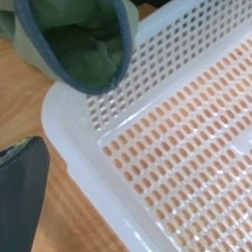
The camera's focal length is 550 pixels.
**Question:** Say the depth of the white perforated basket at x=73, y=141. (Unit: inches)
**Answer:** 17.5 in

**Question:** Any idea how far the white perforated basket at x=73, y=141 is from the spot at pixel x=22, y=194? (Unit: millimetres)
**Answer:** 310 mm

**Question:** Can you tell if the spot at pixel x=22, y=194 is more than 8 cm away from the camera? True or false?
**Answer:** true

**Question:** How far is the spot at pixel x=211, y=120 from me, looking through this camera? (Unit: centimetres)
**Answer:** 56.1 cm

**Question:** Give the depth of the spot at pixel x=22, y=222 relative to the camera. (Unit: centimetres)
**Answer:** 13.5 cm

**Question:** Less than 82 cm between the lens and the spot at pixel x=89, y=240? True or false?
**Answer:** true

